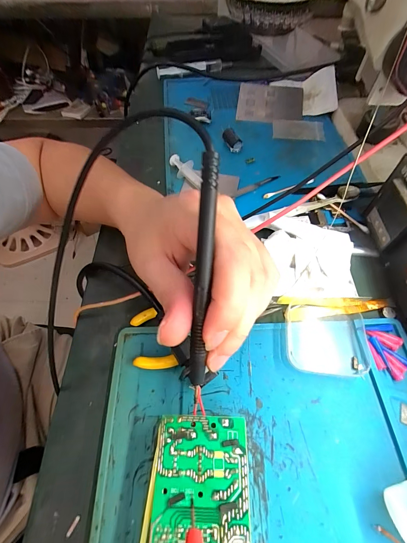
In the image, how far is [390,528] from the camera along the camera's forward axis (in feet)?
0.55

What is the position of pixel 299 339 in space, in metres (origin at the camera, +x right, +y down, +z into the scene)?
(0.082, 0.059, 0.231)

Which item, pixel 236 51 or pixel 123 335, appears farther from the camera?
pixel 236 51

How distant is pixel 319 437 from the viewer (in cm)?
19.5

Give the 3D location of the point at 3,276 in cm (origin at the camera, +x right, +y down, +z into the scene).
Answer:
(-85.5, 2.3, 114.8)

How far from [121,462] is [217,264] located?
16.4 cm

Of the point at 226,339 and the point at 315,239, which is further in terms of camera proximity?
the point at 315,239

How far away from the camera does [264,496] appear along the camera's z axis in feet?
0.58

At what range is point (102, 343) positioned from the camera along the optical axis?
0.23m

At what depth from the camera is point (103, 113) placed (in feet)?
2.79

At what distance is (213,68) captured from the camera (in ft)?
1.59

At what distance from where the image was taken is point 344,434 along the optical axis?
197 mm

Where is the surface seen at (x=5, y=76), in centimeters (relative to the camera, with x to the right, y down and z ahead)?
(-63.8, -62.8, 86.7)

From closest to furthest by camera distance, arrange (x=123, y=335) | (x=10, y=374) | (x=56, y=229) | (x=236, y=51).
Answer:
(x=123, y=335) < (x=10, y=374) < (x=236, y=51) < (x=56, y=229)

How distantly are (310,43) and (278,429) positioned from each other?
690 millimetres

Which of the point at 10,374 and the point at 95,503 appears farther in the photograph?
the point at 10,374

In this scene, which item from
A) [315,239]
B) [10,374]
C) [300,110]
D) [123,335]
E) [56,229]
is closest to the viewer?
[123,335]

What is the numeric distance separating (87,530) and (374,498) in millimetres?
185

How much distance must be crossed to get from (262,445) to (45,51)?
4.522 ft

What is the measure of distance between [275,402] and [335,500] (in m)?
0.07

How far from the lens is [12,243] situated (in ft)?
3.81

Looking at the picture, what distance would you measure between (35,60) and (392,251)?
48.18 inches

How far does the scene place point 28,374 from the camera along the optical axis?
387 millimetres
